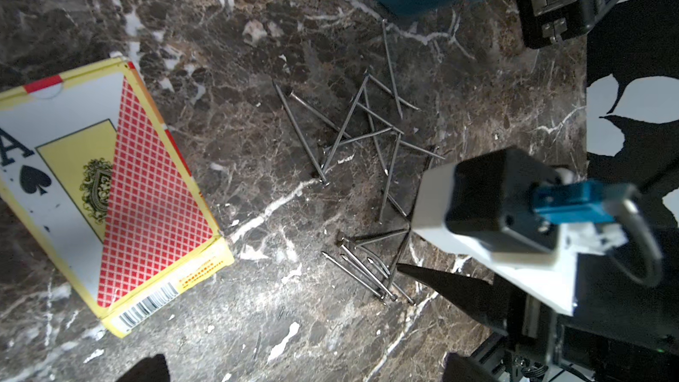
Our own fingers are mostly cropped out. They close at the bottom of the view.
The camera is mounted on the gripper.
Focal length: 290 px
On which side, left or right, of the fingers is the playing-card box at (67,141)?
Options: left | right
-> left
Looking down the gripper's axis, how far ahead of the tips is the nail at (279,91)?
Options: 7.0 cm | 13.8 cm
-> 13.8 cm
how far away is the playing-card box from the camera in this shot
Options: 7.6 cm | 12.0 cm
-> 12.0 cm
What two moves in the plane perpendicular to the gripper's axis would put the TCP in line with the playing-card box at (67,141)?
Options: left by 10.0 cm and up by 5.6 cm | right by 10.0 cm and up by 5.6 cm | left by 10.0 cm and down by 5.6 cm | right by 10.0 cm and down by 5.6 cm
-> left by 10.0 cm and up by 5.6 cm
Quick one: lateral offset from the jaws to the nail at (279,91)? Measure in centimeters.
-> left by 1.9 cm
